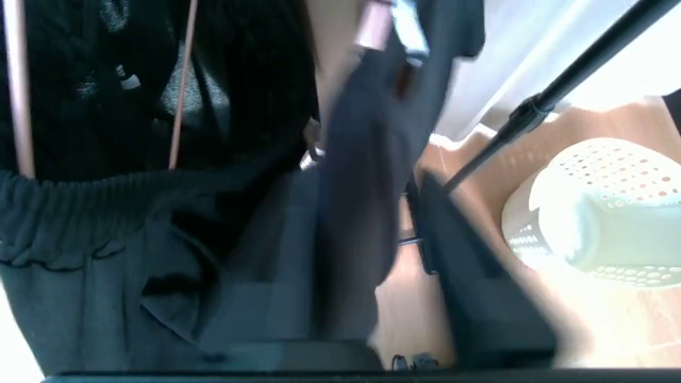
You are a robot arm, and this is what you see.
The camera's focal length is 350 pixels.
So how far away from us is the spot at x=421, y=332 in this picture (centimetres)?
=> 110.5 cm
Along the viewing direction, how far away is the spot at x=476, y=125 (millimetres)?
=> 1013 mm
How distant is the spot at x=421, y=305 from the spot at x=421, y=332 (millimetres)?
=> 83 mm
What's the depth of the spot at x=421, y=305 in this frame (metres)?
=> 1.117 m
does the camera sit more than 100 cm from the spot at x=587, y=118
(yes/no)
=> yes
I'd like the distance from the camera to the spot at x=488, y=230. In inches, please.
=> 45.7 in
